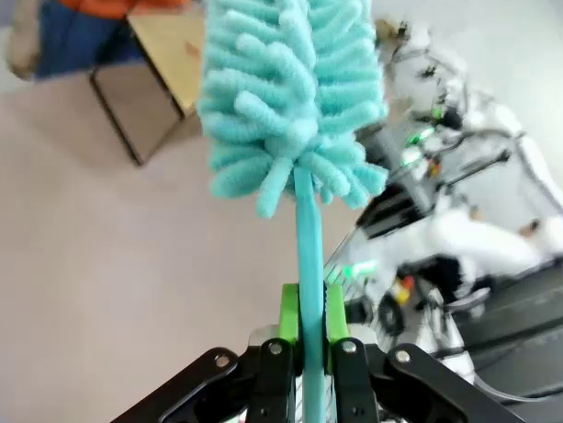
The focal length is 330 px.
(1) need distance the surface at x=559, y=138 to the surface at x=79, y=381
Use cm. Roughly is fine.
Solution: 398
(2) Depth estimate for the surface at x=456, y=45, please. Use cm. Roughly is fine.
Solution: 281
(3) Is the gap between the camera and the surface at x=342, y=71 smaller than 7 centimetres? Write 1 for yes and 0 for no.
Solution: 0
(4) Which one is farther, camera-wise: the surface at x=294, y=215 or the surface at x=559, y=138?
Solution: surface at x=559, y=138
(5) camera to the surface at x=501, y=29 distance pls
Use cm. Roughly is fine.
Solution: 245
(6) Need to know the nearer one: the surface at x=79, y=381 or the surface at x=270, y=285.
Solution: surface at x=79, y=381
